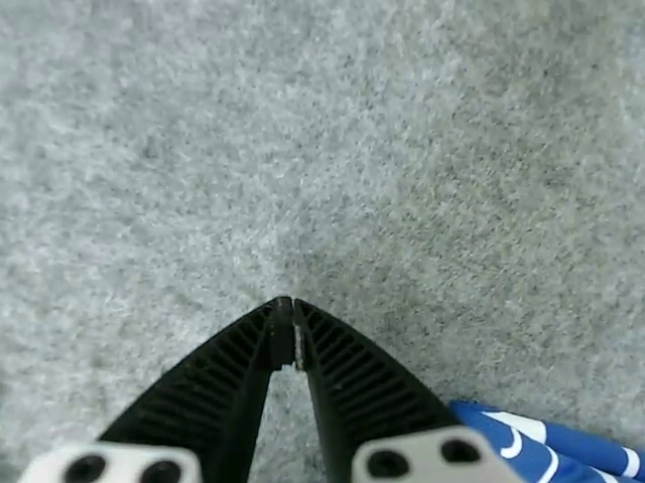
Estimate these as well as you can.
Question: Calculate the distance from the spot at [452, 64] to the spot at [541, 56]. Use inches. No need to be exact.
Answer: approx. 1 in

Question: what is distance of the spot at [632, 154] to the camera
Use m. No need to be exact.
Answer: approx. 0.14 m

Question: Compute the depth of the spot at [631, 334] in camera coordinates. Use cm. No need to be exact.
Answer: approx. 15 cm

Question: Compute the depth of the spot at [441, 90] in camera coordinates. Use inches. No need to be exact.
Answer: approx. 5 in

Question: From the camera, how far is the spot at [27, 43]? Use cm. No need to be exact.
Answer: approx. 12 cm

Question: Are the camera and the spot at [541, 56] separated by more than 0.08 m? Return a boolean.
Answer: true

